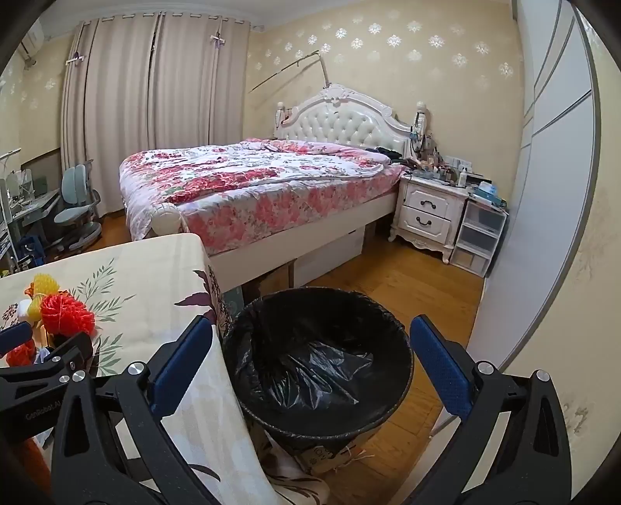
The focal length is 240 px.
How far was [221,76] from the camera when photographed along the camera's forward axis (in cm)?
240.4

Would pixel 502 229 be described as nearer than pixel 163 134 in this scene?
Yes

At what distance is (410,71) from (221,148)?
6.480 feet

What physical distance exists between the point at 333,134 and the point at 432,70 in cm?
123.5

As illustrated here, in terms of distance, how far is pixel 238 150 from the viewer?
208.9 cm

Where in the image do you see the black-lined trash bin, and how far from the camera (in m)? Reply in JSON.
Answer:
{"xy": [318, 357], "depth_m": 0.405}

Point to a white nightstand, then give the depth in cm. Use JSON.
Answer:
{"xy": [427, 210], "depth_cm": 160.2}

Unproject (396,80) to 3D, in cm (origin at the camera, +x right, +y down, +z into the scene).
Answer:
(79.7, -160.5, 174.0)

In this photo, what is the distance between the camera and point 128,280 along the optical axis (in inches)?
11.40

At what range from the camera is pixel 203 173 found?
89.0 cm

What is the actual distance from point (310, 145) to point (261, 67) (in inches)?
86.60

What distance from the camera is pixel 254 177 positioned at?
35.57 inches

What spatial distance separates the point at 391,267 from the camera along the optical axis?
1.558 metres

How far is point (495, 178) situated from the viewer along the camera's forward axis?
1.490 meters

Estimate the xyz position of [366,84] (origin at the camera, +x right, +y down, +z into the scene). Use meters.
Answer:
(0.555, -1.669, 1.934)

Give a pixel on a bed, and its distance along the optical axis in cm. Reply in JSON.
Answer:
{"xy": [252, 183], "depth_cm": 86.0}

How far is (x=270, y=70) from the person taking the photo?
103.94 inches

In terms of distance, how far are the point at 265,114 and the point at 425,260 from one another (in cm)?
281.5

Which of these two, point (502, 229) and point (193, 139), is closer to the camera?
point (502, 229)
